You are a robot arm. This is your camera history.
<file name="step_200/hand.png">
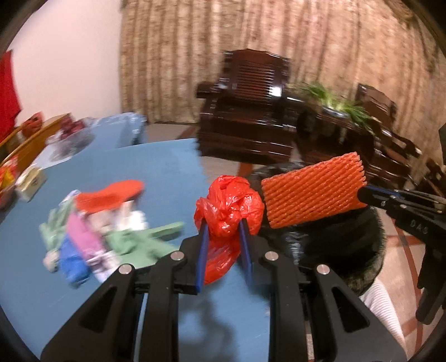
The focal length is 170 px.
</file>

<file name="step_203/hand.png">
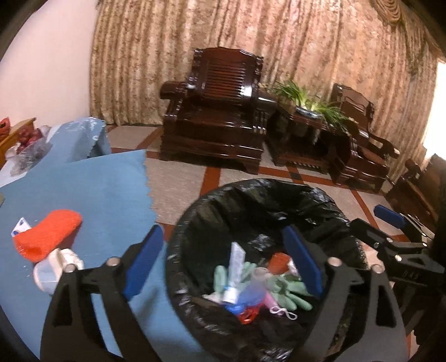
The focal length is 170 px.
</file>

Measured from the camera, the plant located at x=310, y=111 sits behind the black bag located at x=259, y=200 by 37 inches.
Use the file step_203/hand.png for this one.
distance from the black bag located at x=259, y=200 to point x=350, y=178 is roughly 63 inches
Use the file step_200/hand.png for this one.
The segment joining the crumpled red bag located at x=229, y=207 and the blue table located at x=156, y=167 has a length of 14 inches.
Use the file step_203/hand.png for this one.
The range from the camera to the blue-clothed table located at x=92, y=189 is 12 inches.
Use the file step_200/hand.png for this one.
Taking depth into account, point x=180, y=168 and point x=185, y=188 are 3 inches apart.
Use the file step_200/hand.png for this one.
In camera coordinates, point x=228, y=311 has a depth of 7 inches.
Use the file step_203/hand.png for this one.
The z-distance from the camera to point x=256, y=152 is 49 inches.
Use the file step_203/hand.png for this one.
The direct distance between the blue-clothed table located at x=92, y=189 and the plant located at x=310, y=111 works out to 62 inches.
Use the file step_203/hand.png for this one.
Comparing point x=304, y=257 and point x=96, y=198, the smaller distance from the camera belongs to point x=304, y=257.
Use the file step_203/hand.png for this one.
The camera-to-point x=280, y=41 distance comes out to 51 inches.
